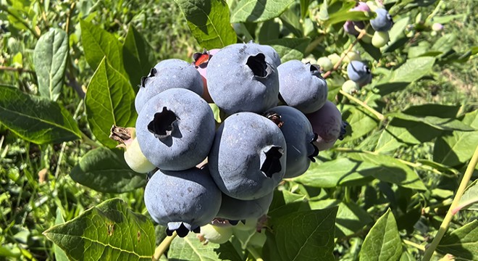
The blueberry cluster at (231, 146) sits 13.5 cm from the camera.
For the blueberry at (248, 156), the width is 1.7 cm.
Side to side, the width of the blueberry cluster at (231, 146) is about 4.4 cm.
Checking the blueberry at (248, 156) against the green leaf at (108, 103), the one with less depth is the blueberry.
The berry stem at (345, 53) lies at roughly 23.8 cm from the camera.
